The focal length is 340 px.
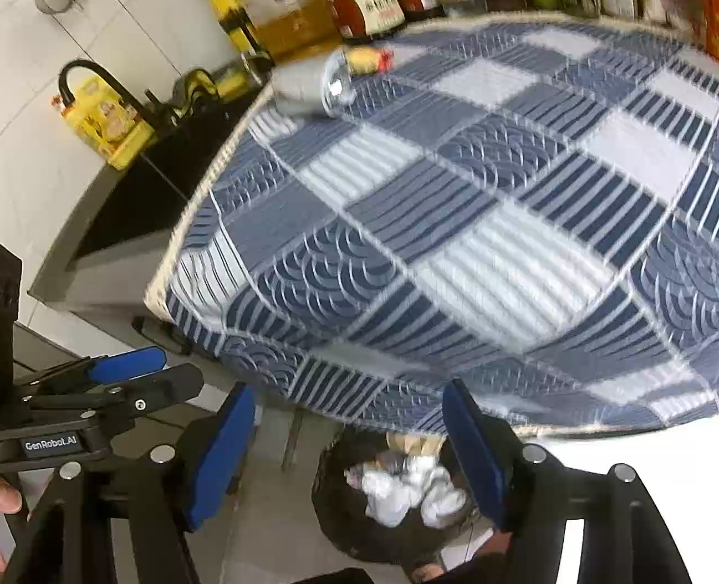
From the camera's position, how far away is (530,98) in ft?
0.702

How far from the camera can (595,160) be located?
0.543ft

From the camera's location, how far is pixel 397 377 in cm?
29.4

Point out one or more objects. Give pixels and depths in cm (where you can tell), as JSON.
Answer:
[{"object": "clear plastic bottle", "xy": [333, 81]}, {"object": "blue patchwork tablecloth", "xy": [489, 246], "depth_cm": 16.5}, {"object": "black-lined trash bin", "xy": [378, 512], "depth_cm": 46.0}, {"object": "dark sink", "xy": [139, 196], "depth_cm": 61.9}]

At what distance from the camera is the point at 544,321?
14.4cm

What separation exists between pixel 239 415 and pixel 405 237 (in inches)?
5.02

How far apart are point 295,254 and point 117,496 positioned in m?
0.174

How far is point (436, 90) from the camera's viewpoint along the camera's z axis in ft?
0.862

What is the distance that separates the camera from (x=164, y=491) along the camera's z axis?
6.2cm

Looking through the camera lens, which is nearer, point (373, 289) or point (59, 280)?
point (373, 289)

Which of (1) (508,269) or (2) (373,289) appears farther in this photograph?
(2) (373,289)

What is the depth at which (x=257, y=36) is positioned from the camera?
434mm

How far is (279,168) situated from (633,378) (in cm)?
31.8

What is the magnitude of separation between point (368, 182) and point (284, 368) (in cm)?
17.0

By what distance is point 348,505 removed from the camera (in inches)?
18.29

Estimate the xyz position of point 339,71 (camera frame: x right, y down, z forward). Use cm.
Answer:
(-1.6, -20.3, 26.5)

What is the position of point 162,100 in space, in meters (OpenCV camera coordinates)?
(-0.467, -0.470, 0.624)

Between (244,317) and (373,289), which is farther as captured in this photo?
(244,317)
